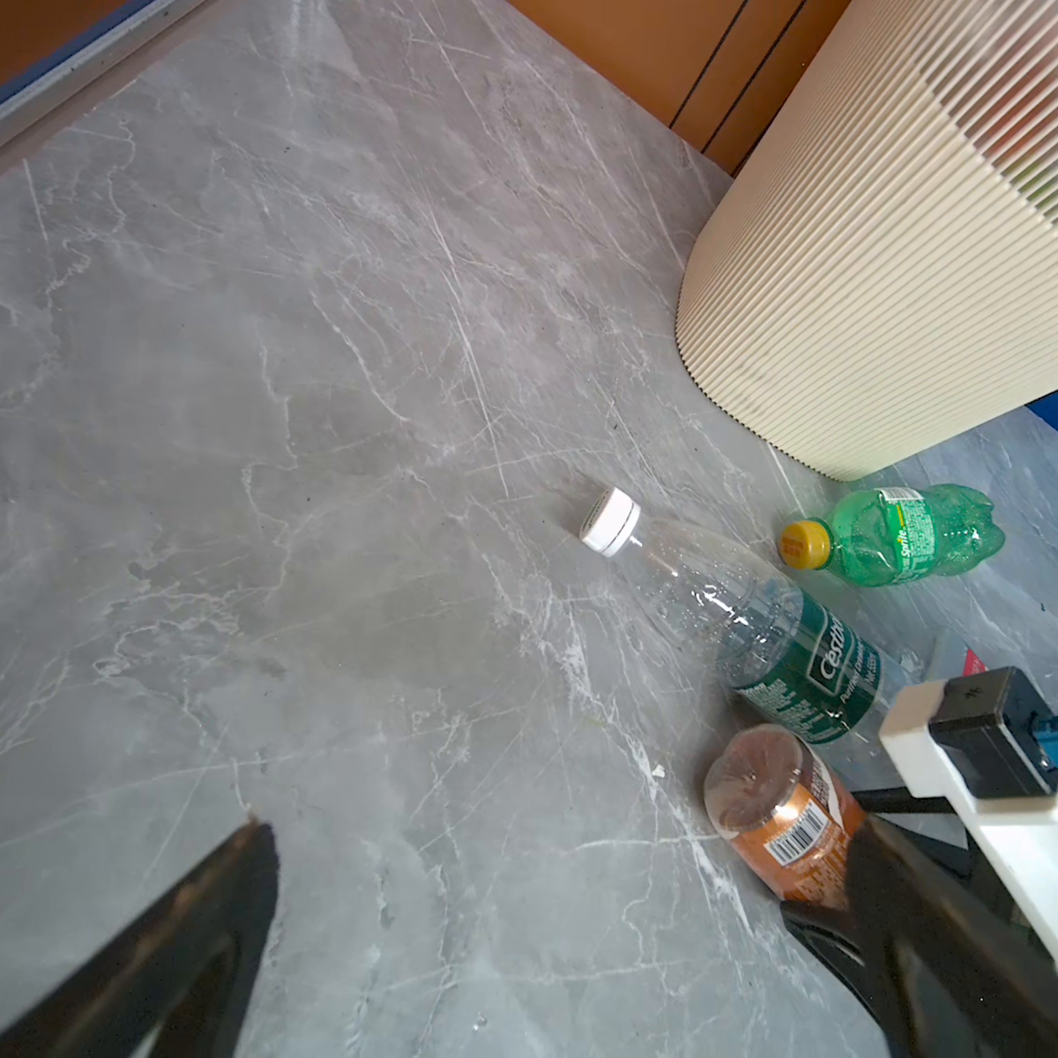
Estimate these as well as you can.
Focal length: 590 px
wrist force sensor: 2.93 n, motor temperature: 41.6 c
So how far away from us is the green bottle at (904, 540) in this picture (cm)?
approx. 38.2cm
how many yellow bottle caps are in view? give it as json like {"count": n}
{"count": 1}
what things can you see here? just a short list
plastic bottles, a ribbed bin, gripper fingers, a marbled surface
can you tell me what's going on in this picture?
a gripper is over a grey marbled surface with some drinks bottles lying near a cream ribbed container.
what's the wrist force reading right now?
the wrist force sensor reads 2.93 n.
